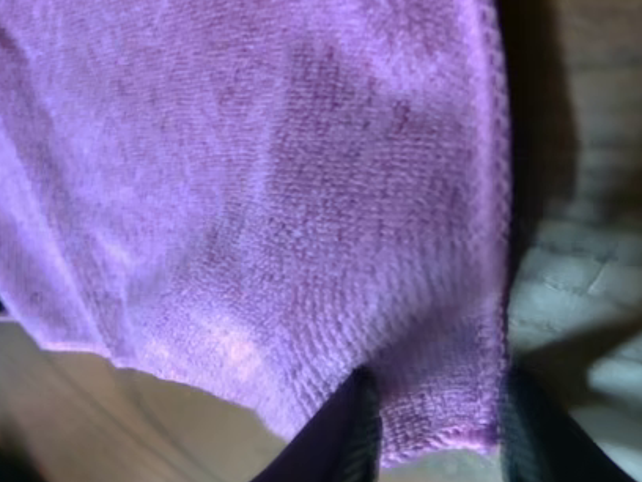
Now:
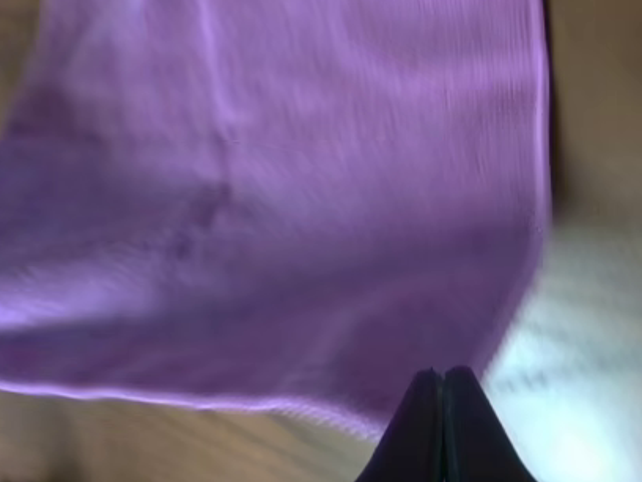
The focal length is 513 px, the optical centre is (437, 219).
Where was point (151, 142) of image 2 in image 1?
out of view
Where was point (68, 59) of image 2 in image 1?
out of view
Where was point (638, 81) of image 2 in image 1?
out of view
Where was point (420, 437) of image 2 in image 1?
on the gripper
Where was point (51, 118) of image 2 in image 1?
out of view
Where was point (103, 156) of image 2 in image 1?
out of view
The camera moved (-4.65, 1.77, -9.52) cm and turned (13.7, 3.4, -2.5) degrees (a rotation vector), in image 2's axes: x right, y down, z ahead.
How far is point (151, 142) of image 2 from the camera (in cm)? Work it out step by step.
Same point in image 1: out of view, so can't triangulate
Depth by eye ≈ 28.6 cm
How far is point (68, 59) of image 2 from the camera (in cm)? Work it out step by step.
Same point in image 1: out of view, so can't triangulate
Depth by eye ≈ 31.7 cm
